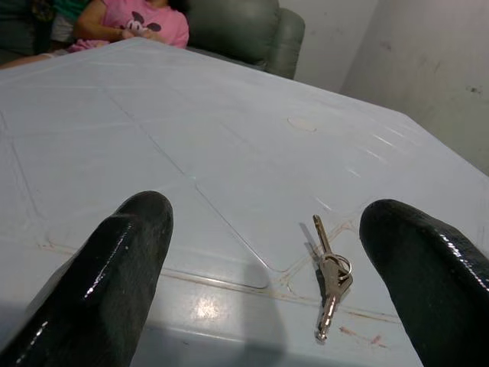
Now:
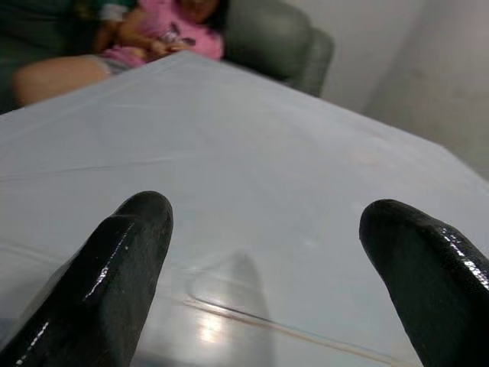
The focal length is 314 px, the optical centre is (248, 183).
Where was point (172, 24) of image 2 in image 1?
[133, 12]
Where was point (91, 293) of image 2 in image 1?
on the gripper
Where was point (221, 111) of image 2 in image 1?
[159, 89]
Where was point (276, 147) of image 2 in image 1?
[210, 119]
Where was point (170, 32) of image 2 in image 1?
[132, 20]
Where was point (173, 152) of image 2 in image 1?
[85, 125]
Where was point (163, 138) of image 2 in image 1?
[79, 113]
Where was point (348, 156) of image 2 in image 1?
[292, 125]
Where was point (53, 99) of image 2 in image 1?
out of view
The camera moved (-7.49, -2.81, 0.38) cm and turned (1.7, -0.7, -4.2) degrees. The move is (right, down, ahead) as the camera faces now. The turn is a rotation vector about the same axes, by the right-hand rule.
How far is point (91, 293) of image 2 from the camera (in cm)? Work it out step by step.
In image 1: it moves with the camera, so can't triangulate
Depth ≈ 5.7 cm
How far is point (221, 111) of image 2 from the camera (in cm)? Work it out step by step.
In image 1: (159, 89)
Lens distortion: small
With the camera's turn undone = (159, 89) rotated by (-1.7, 0.7, 4.2) degrees = (171, 93)
Parallax in x = 171 - 221 = -50 px
Pixels from centre = 171 - 248 = -77 px
Depth = (focal length × move right - pixels from centre × move ahead) / parallax = (314 × (-7.49) - (-77) × 0.38) / (-50) = (-2351.86 - (-29.26)) / (-50) = -2322.6 / (-50) = 46.5 cm
